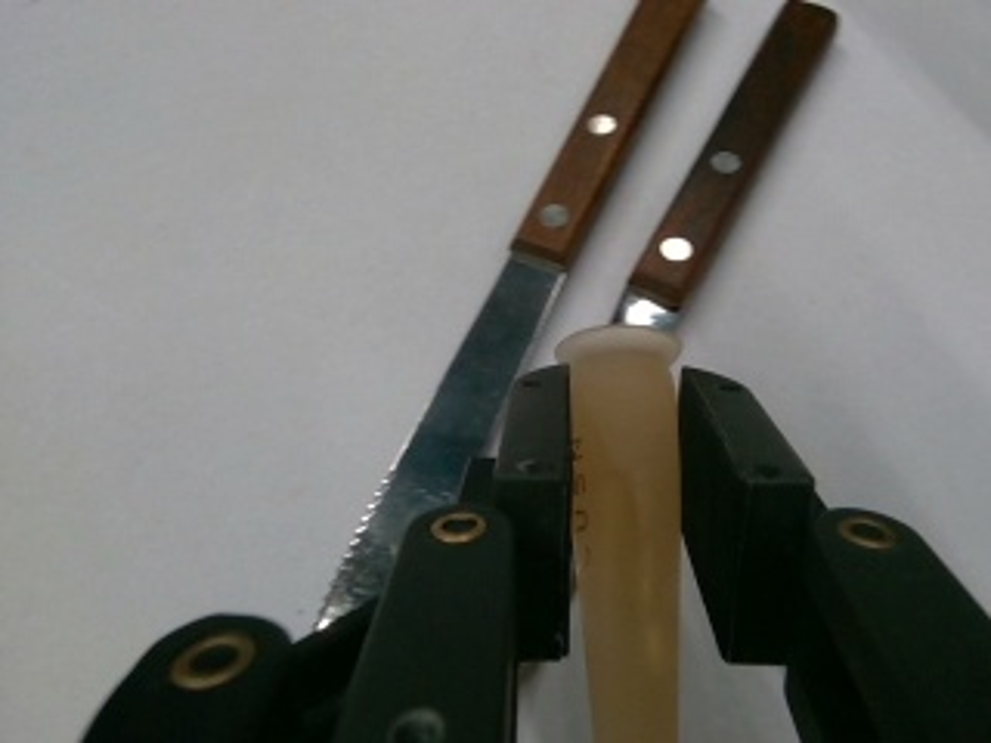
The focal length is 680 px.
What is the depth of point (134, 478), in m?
0.130
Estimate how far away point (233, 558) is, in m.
0.123
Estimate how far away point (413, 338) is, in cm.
14.2
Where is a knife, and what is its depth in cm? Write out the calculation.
Pixel: (453, 425)
Opposite edges: (487, 302), (537, 329)
Span in the image = √((537 − 487)² + (329 − 302)²) = 57 px
Real span ≈ 1.2 cm
Depth = focal length × real span / span in the image = 680 × 1.2 / 57 = 14.3 cm
